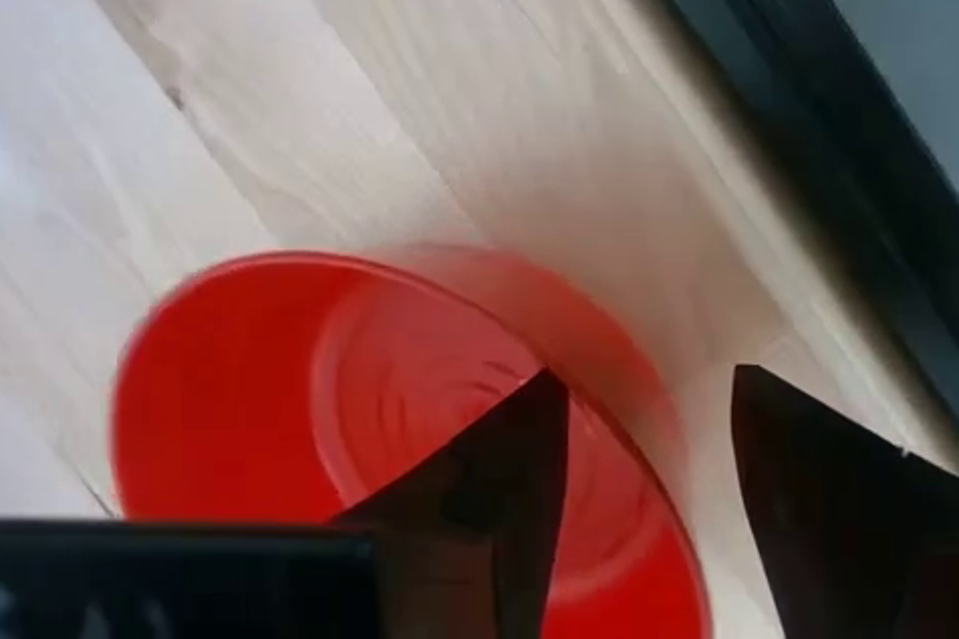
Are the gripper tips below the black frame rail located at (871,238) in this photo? Yes.
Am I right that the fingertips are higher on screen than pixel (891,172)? No.
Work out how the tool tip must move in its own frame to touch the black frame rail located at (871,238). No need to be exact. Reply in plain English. 43 mm to the right, 23 mm up and 17 mm forward to get there.
